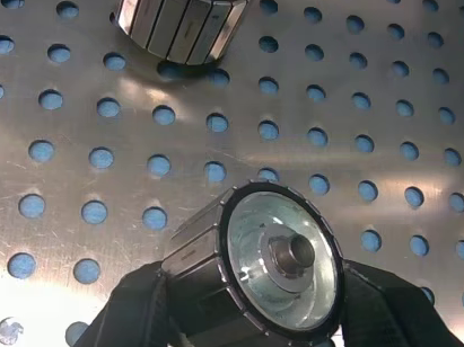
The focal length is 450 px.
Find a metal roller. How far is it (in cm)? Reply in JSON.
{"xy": [184, 1], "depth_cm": 12.7}
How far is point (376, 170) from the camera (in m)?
0.162
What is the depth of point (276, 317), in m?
0.083
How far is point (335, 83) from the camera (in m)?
0.170
